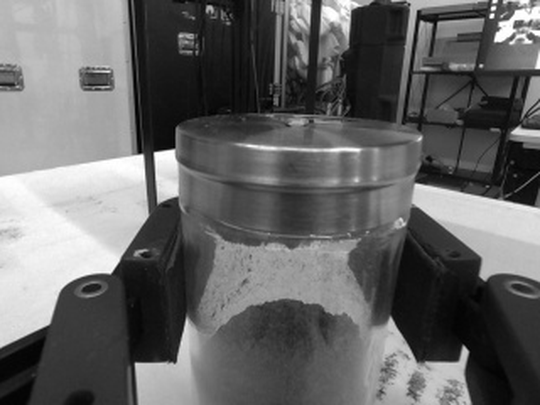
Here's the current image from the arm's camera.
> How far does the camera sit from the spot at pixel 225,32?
2.03 meters
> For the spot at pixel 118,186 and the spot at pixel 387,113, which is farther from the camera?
the spot at pixel 387,113
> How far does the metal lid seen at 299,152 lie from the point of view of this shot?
0.05 meters
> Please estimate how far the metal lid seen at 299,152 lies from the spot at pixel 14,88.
1.78 meters
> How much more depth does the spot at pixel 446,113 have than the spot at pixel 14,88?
1.30 meters
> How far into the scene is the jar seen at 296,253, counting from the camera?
0.06 meters
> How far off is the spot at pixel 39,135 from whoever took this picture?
1.52 meters
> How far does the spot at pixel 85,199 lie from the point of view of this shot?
0.33 meters
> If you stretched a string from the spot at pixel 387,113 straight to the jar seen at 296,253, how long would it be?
2.47 meters
